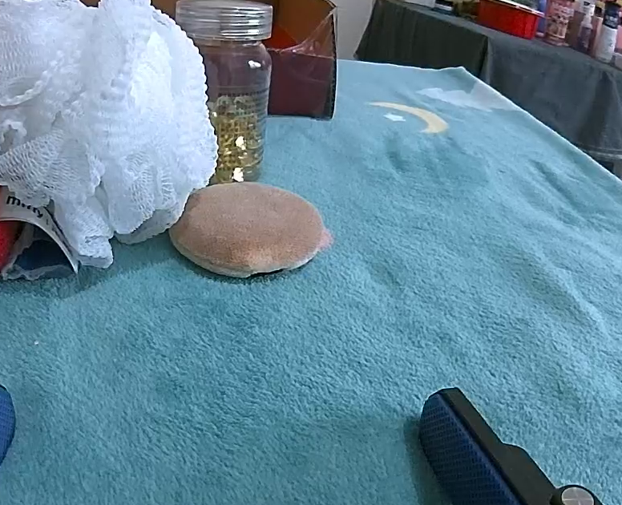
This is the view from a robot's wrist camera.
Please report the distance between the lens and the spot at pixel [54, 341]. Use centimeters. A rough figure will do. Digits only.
12
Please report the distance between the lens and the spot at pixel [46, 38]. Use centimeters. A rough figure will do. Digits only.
10
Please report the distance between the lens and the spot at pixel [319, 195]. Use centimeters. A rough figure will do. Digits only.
21
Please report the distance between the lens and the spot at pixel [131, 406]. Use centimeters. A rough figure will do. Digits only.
11
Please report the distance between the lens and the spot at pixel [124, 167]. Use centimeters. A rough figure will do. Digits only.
12
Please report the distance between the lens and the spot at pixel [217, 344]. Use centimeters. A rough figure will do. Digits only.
13
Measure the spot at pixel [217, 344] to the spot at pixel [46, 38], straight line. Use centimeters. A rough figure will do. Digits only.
9
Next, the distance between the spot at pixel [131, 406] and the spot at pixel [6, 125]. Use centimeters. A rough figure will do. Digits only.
8
